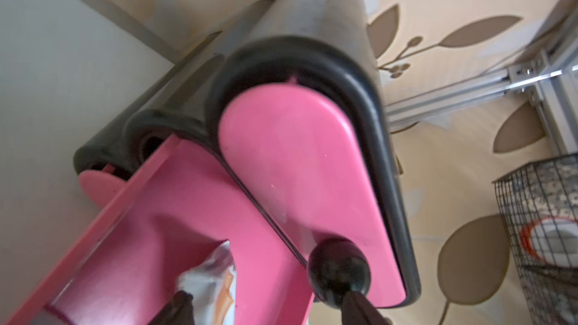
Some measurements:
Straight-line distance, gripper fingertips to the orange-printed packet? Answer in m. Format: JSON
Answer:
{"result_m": 0.061}
